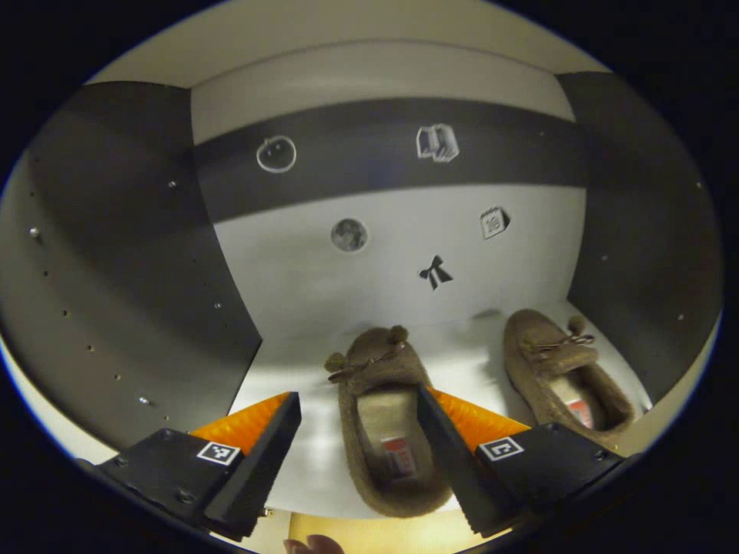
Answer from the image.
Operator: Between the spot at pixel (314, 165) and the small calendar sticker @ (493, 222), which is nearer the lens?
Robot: the spot at pixel (314, 165)
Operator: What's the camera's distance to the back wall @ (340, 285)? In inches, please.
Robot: around 11.2 inches
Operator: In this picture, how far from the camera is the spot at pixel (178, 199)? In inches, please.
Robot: around 7.0 inches
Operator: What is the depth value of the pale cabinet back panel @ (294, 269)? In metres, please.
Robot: around 0.272 metres
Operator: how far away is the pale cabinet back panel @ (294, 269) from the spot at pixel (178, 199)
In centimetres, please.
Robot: around 16.0 centimetres
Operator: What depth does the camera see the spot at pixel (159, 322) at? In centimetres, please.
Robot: around 14.6 centimetres
